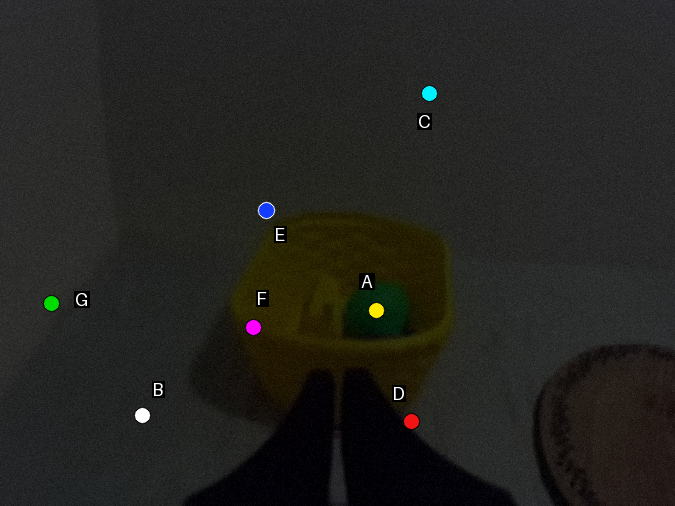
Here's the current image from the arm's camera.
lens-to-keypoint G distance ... 0.580 m
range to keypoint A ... 0.530 m
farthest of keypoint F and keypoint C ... keypoint C
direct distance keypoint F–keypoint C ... 0.418 m
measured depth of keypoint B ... 0.465 m
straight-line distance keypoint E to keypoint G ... 0.328 m
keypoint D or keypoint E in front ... keypoint D
